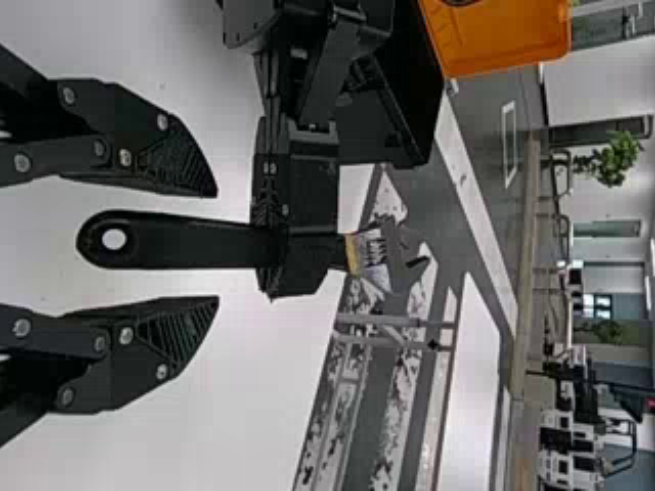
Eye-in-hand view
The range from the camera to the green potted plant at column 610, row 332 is 1131.8 centimeters.
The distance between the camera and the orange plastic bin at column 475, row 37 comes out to 64.6 centimeters.
